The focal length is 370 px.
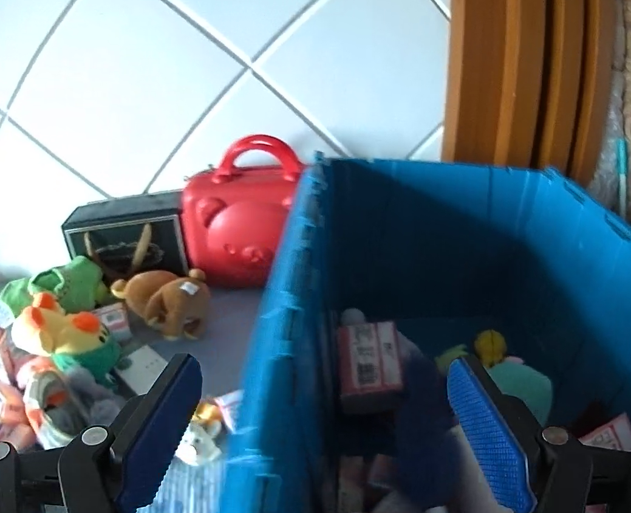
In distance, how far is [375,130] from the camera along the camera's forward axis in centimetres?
81.9

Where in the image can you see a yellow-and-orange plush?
(59,327)

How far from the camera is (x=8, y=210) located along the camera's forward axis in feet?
2.30

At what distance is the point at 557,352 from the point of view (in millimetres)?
447

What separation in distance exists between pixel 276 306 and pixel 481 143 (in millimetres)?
721

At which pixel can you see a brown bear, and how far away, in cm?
(169, 299), 57.3 cm

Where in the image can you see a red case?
(242, 228)

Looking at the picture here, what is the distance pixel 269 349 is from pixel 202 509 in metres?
0.32

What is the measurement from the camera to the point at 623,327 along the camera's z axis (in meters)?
0.32

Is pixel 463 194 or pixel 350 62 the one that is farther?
pixel 350 62

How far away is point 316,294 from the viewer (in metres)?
0.30

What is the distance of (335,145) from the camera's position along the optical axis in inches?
32.23

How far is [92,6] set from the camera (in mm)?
546

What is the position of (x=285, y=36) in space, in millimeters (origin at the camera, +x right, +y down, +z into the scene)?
(-64, -454, 677)

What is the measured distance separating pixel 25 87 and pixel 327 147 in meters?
0.73

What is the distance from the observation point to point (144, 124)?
705 millimetres

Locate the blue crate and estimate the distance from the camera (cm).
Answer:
(455,228), 58.2 cm

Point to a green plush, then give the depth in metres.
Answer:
(65, 281), 0.581 metres

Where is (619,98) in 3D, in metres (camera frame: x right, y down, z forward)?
(0.876, -0.459, 0.746)

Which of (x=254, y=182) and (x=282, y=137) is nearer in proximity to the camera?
(x=254, y=182)

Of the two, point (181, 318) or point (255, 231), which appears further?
point (255, 231)

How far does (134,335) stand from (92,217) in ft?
0.90
